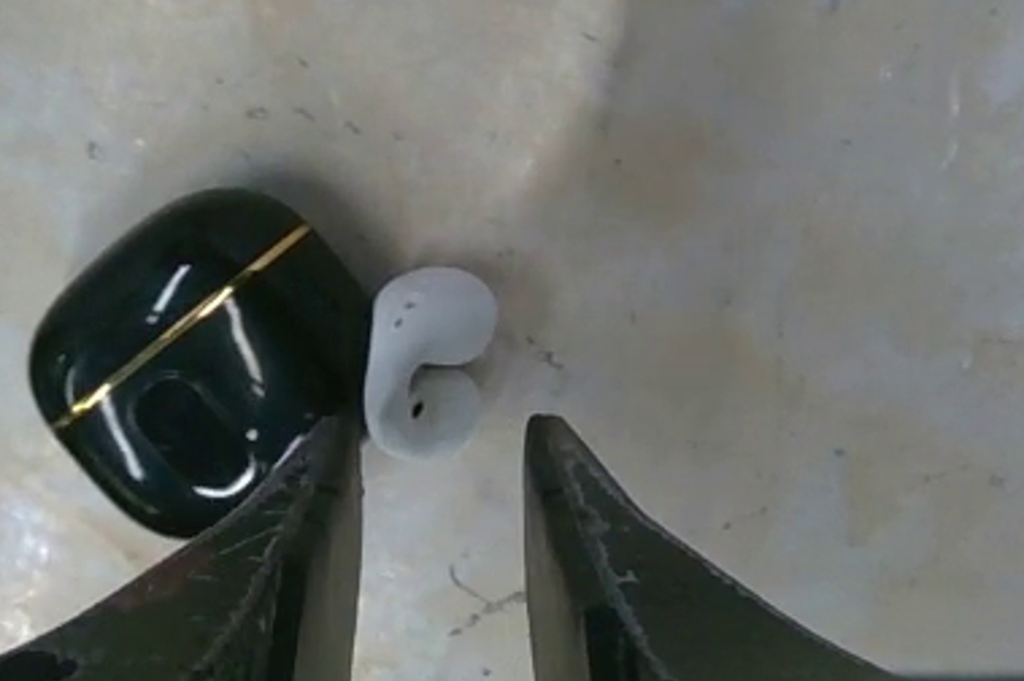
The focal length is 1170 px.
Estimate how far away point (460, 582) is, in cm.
18.7
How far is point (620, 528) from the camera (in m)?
0.10
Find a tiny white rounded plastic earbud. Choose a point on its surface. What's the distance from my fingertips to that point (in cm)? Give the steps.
Where the fingertips would meet: at (442, 437), depth ≈ 14.9 cm
Tiny white rounded plastic earbud: at (436, 306), depth ≈ 15.8 cm
Ahead = object depth - fingertip depth = 15.8 - 14.9 = 0.9 cm
Right of the fingertips ≈ -0.1 cm
Down from the fingertips ≈ -1.6 cm
Total distance = sqrt(ahead^2 + right^2 + down^2) = sqrt(0.9^2 + (-0.1)^2 + (-1.6)^2) = 1.8 cm
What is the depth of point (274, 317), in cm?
15.7
